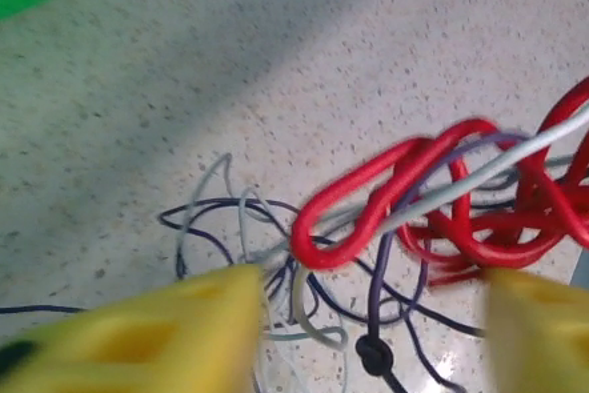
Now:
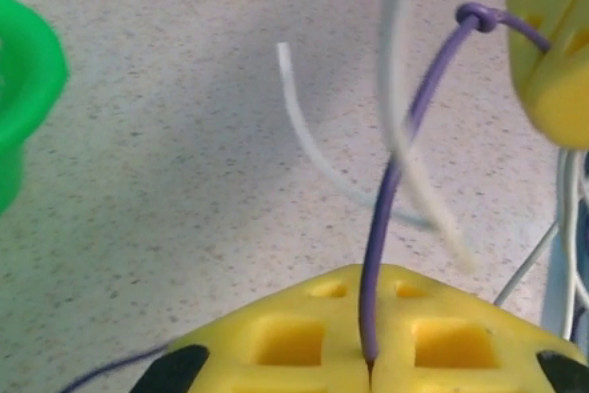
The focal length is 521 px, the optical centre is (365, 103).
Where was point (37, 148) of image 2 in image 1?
out of view
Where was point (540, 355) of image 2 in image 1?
on the gripper
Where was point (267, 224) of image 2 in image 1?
[316, 100]
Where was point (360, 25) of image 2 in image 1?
out of view
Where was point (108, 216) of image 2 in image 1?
[153, 41]
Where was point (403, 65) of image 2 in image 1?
out of view
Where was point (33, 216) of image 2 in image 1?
[74, 17]
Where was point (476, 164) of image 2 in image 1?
[540, 105]
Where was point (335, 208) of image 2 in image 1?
[389, 105]
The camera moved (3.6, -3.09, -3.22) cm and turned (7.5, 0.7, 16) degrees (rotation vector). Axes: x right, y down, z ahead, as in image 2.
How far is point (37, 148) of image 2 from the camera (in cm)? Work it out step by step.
Match in image 1: out of view, so can't triangulate
Depth ≈ 32.1 cm
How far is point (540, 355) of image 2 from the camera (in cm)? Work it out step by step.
Match in image 1: it moves with the camera, so can't triangulate
Depth ≈ 6.2 cm
